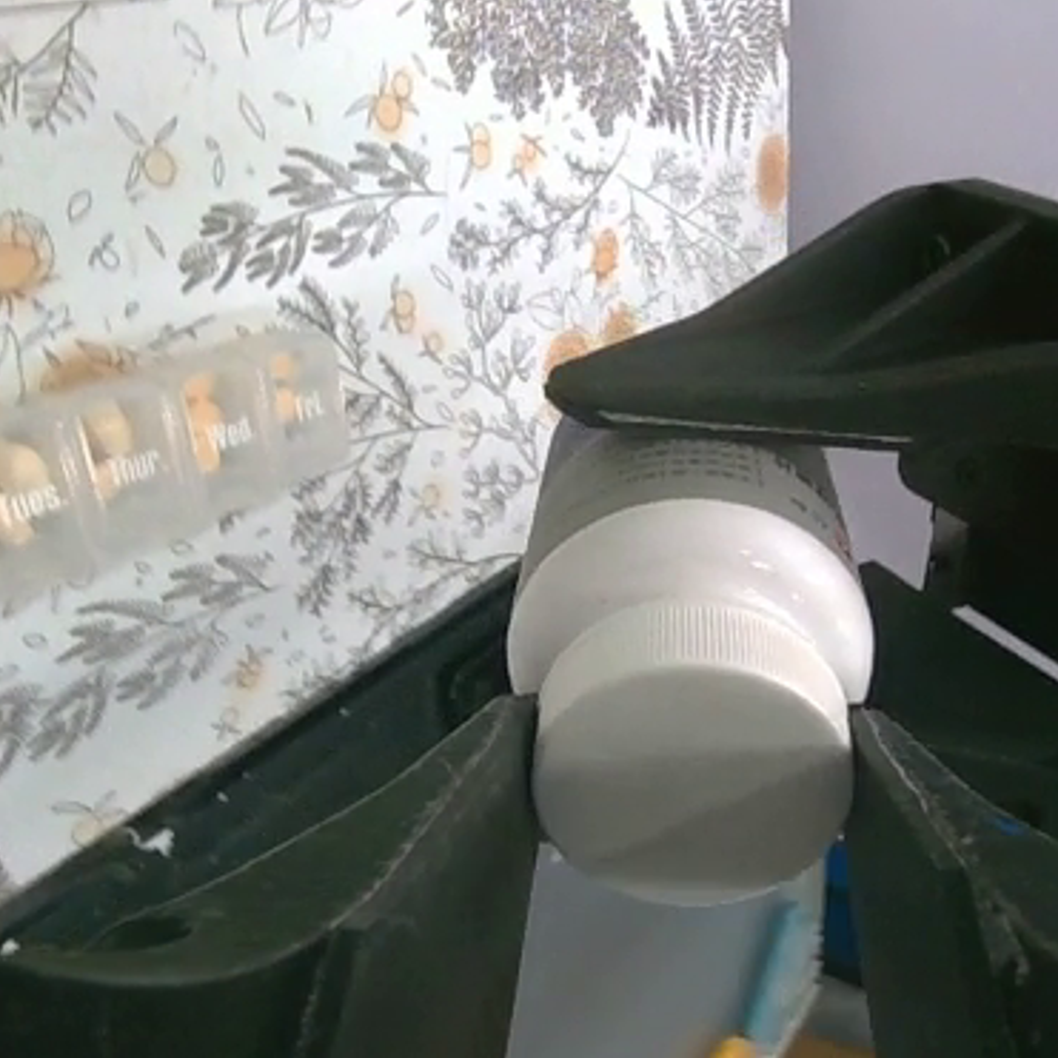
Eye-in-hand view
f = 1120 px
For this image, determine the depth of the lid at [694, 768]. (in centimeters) 13.1 centimeters
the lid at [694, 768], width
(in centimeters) 3.6 centimeters
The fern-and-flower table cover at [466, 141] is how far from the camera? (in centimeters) 38.7 centimeters
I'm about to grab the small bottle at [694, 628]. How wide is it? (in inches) 1.9 inches
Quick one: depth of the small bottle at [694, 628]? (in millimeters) 127 millimeters
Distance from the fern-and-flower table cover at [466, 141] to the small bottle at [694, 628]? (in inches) 12.5 inches
